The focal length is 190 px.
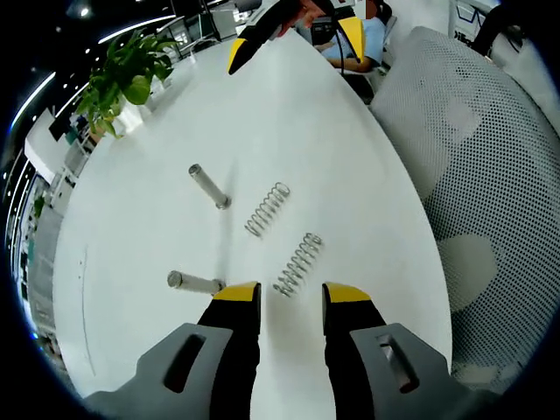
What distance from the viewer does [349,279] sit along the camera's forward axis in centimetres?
13.1

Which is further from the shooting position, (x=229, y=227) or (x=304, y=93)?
(x=304, y=93)

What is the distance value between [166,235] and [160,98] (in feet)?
2.050

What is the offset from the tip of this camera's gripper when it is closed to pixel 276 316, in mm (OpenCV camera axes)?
(-13, 27, 10)

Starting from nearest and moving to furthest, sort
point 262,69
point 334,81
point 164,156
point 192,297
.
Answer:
1. point 192,297
2. point 164,156
3. point 334,81
4. point 262,69

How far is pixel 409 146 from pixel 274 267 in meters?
0.207

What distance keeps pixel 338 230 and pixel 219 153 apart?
6.97 inches

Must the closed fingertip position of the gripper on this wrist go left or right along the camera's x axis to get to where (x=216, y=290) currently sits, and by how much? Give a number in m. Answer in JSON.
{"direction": "left", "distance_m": 0.063}

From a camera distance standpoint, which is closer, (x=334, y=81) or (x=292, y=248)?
(x=292, y=248)

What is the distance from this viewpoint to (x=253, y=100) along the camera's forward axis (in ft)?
0.936

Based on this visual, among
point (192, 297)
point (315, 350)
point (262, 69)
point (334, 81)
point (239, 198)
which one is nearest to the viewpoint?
point (315, 350)

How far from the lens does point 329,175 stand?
18.1cm

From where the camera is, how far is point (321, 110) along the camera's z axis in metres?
0.238

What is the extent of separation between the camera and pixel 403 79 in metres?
0.160

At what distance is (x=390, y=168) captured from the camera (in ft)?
0.569

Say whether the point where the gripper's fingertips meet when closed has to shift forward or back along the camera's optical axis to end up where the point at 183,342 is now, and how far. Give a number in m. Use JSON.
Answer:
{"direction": "back", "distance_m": 0.068}

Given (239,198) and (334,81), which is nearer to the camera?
(239,198)

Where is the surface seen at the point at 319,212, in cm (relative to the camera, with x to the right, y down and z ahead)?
(2.8, 0.6, 16.3)

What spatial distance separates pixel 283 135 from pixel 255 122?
0.187ft

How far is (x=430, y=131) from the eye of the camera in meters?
0.153

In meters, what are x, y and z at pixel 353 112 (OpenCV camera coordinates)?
(0.091, -0.131, 0.228)

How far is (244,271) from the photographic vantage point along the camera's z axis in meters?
0.147

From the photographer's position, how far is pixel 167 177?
0.745 ft

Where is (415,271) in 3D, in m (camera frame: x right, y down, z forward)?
(0.106, 0.055, 0.122)

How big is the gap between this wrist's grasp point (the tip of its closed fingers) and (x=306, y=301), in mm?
22

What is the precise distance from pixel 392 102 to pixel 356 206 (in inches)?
6.39

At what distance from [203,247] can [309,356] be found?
137 mm
